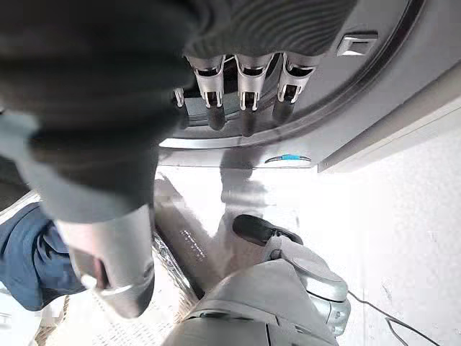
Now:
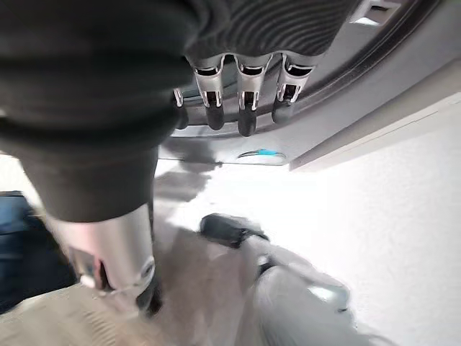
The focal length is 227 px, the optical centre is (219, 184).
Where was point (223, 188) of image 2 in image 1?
[215, 225]
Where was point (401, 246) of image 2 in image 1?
[408, 320]
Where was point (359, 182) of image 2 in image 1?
[359, 238]
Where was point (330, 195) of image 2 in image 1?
[324, 248]
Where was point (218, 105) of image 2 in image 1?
on the gripper
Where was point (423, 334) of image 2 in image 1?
out of view
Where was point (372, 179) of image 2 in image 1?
[374, 237]
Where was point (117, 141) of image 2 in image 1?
on the gripper
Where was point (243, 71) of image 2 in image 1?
on the gripper
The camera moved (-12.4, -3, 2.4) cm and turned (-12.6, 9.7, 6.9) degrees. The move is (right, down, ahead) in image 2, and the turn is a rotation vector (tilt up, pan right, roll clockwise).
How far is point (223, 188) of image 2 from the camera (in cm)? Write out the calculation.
Same point in image 1: (215, 225)
Lens distortion: small
With the camera's turn undone = (215, 225) rotated by (12.6, -9.7, -6.9) degrees = (178, 177)
Parallax in x = 178 - 223 = -45 px
Pixels from centre = 178 - 219 = -41 px
Depth = (focal length * move right - pixels from centre * move ahead) / parallax = (227 * (-12.4) - (-41) * 2.4) / (-45) = (-2814.8 - (-98.4)) / (-45) = -2716.4 / (-45) = 60.4 cm
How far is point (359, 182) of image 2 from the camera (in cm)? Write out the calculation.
Same point in image 1: (359, 238)
Lens distortion: small
With the camera's turn undone = (359, 238) rotated by (12.6, -9.7, -6.9) degrees = (310, 172)
Parallax in x = 310 - 359 = -49 px
Pixels from centre = 310 - 219 = 91 px
Depth = (focal length * move right - pixels from centre * move ahead) / parallax = (227 * (-12.4) - 91 * 2.4) / (-49) = (-2814.8 - 218.4) / (-49) = -3033.2 / (-49) = 61.9 cm
